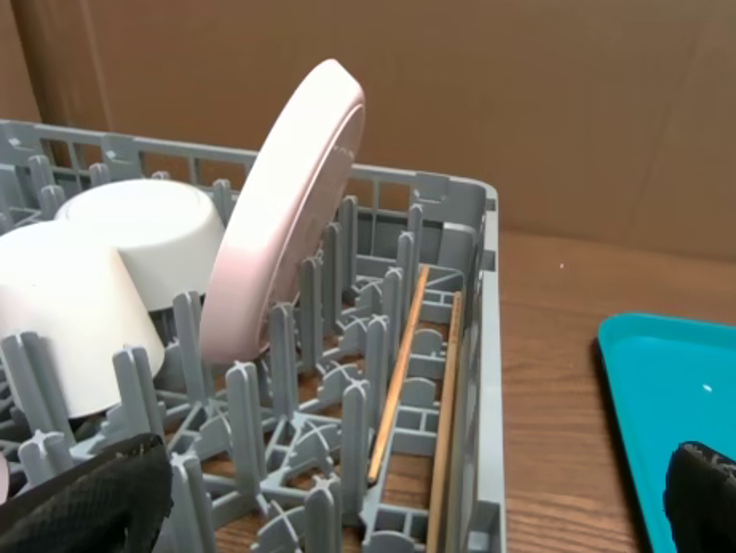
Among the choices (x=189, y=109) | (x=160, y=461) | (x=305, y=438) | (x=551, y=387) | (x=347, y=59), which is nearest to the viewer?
(x=160, y=461)

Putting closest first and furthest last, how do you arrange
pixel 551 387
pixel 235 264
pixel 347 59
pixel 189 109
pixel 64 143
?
pixel 235 264 < pixel 551 387 < pixel 64 143 < pixel 347 59 < pixel 189 109

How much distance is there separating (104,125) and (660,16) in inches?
25.26

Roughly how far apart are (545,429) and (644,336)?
155 mm

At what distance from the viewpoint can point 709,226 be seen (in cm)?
55.3

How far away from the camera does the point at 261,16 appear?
566 mm

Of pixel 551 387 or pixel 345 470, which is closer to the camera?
pixel 345 470

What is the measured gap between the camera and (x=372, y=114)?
0.587m

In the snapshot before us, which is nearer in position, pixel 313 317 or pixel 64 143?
pixel 313 317

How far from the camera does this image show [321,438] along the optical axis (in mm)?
281

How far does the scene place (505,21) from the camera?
0.507m

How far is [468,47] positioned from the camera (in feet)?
1.731

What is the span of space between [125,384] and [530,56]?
472 millimetres

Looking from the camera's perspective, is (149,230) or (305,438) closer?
(305,438)

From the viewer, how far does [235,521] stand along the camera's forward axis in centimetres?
26.9

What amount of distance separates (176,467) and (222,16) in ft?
1.728

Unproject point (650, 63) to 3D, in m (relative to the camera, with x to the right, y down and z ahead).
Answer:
(0.283, -0.214, 0.491)

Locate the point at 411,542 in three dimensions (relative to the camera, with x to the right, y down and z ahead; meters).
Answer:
(0.020, 0.123, 0.236)

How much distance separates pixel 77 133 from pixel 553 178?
474 mm

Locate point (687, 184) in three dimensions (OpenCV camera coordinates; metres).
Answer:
(0.353, -0.102, 0.538)

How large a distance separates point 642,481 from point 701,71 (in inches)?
16.45

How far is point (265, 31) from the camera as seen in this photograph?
572 millimetres

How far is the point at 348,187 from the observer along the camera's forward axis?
1.521 ft
